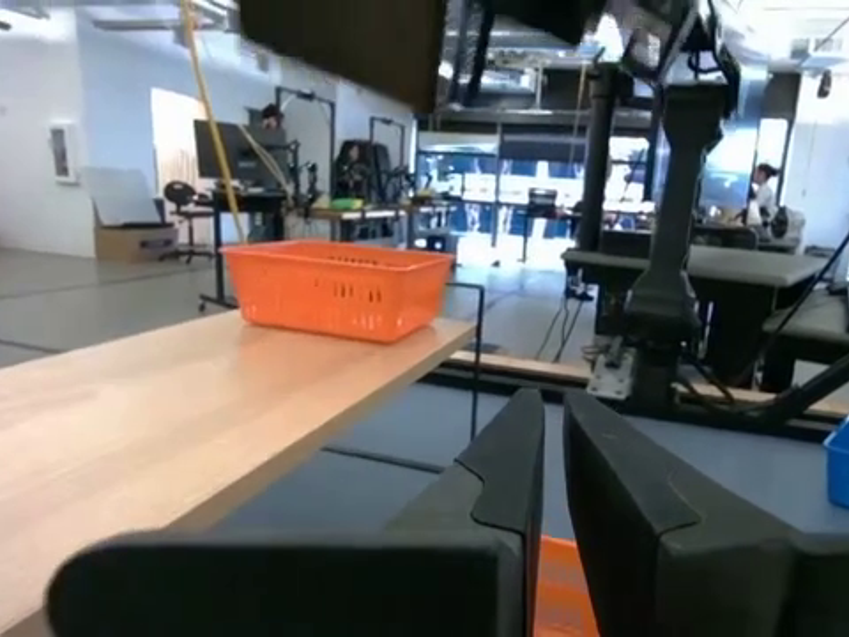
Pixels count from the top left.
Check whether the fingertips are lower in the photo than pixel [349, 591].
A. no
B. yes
A
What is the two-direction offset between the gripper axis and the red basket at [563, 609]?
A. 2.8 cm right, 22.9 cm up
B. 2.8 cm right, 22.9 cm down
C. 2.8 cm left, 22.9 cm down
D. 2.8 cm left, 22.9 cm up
B
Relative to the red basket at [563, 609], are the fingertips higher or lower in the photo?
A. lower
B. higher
B
